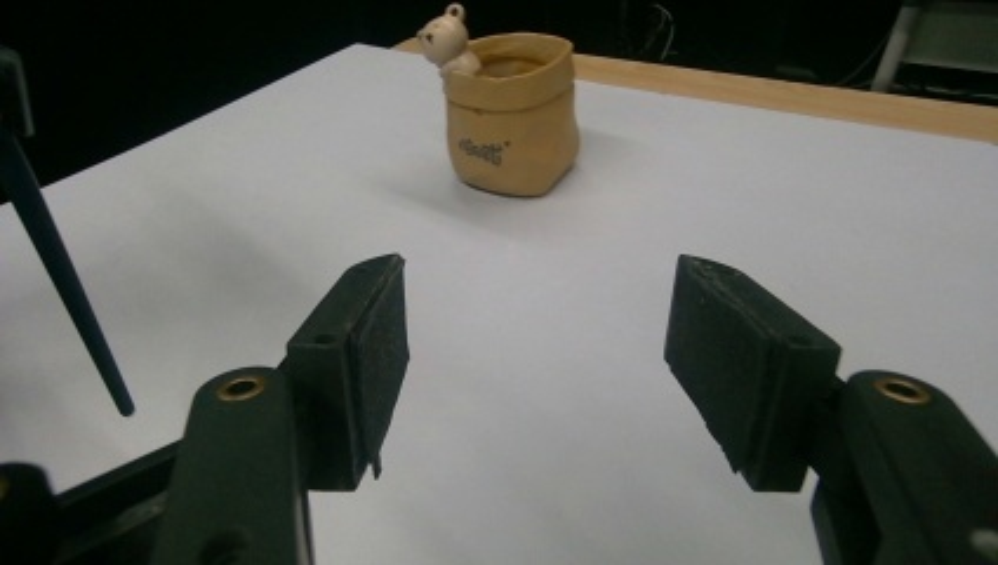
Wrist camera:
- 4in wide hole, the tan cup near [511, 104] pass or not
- yes
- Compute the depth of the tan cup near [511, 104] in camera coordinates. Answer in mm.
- 276mm.
